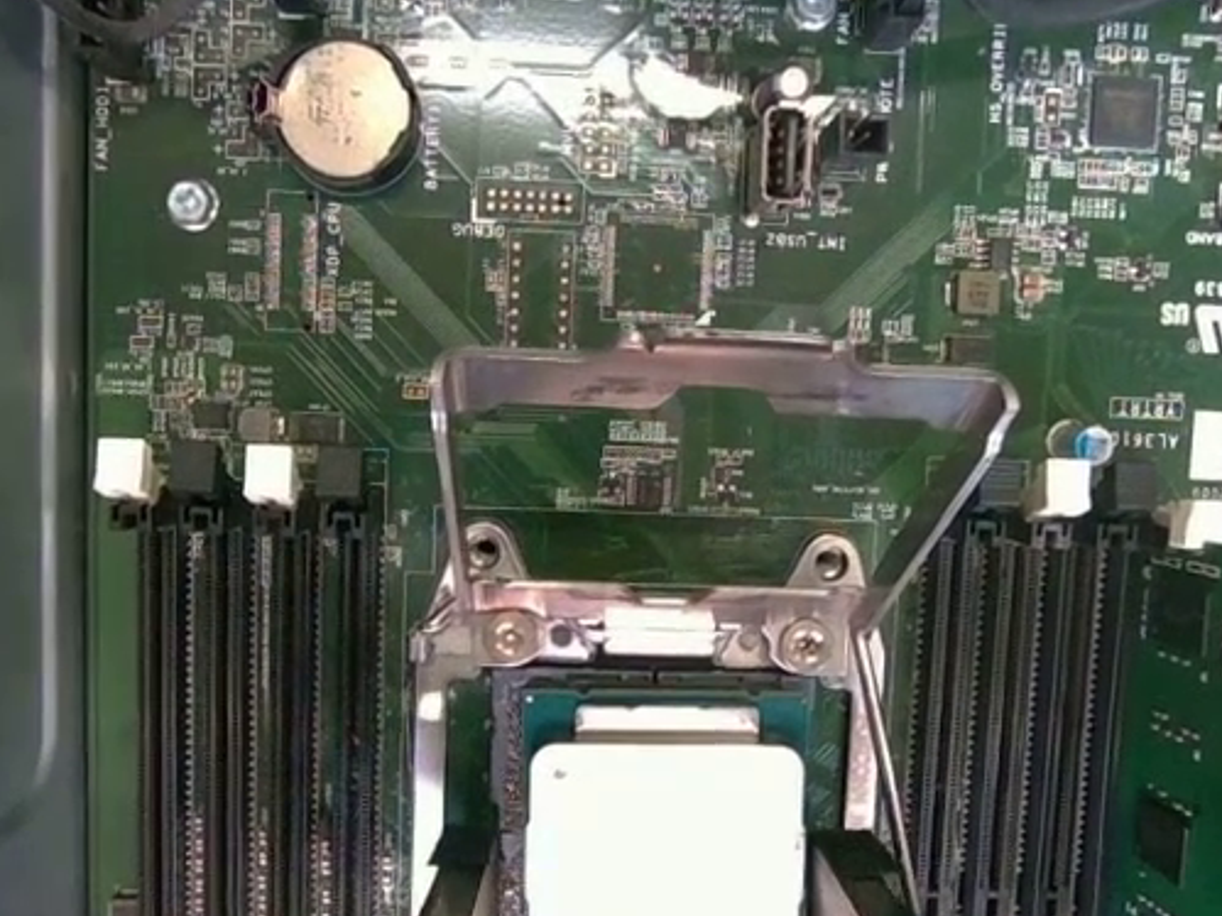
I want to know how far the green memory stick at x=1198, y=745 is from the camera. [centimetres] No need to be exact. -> 14 centimetres
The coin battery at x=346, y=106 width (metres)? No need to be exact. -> 0.02 metres
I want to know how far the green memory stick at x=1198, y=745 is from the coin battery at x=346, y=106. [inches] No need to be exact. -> 6 inches
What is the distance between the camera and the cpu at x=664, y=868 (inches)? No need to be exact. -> 6 inches
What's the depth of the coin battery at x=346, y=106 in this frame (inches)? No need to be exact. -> 6 inches
